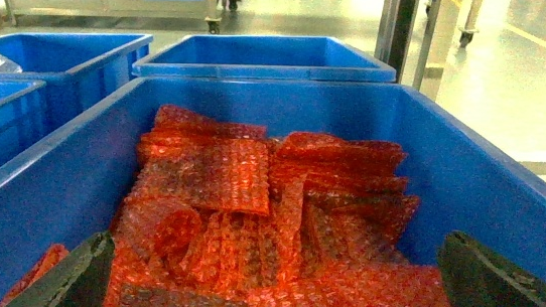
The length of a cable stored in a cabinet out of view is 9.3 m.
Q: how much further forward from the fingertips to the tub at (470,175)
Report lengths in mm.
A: 194 mm
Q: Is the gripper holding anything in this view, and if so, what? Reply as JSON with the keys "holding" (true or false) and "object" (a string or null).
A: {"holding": false, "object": null}
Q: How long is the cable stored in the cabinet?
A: The cable is 9.3 m long.
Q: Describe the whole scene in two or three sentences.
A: A large blue bin partly filled with crumpled, translucent red bubble-wrap-like packaging sits in the foreground, with dark gripper tips visible at the lower corners. More blue bins stand behind it and to the left. The background shows a pale, shiny floor with metal posts and caster wheels.
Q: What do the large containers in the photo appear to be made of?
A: Blue plastic
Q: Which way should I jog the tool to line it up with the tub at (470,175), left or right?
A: Right
